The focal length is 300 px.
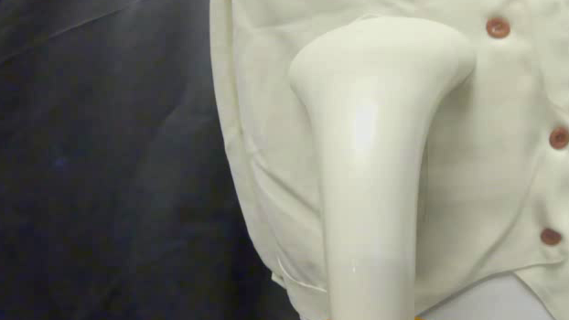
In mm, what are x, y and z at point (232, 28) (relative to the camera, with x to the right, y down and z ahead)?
(-50, -121, 221)

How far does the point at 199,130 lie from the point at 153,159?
0.077 metres

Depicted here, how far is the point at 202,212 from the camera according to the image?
1.327ft

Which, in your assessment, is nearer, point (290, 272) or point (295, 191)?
point (295, 191)

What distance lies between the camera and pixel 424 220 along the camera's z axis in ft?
0.599

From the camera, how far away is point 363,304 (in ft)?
0.290

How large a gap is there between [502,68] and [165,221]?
0.407 meters

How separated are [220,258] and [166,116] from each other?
0.777 feet

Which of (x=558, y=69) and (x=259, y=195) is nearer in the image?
(x=558, y=69)

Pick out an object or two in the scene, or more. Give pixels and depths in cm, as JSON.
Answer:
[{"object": "white garment steamer", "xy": [370, 177], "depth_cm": 9.8}]

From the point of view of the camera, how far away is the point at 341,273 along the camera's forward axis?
96 mm

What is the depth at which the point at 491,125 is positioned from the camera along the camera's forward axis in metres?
0.142

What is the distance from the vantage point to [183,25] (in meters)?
0.377

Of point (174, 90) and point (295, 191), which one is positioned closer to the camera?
point (295, 191)

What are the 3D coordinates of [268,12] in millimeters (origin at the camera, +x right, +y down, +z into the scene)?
(-20, -121, 193)

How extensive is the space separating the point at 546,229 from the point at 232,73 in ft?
0.881

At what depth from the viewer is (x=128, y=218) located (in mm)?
356

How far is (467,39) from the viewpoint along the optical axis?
0.137 meters
